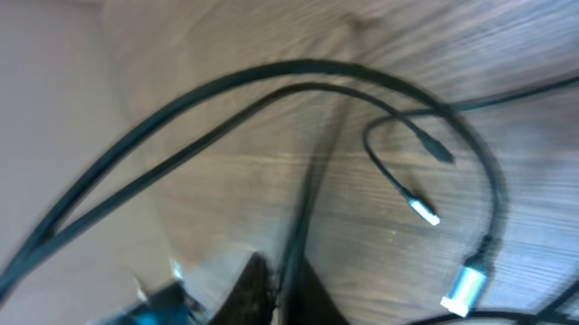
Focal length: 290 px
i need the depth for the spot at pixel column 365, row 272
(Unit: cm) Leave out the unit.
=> 33.6
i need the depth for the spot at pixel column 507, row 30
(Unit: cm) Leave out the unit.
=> 18.8
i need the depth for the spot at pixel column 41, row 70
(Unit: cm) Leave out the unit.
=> 65.0
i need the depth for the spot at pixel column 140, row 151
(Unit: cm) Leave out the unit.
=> 78.7
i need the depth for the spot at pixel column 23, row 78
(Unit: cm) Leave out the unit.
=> 63.2
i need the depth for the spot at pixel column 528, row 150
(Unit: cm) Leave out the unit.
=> 19.9
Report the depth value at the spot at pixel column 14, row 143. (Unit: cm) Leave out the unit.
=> 62.3
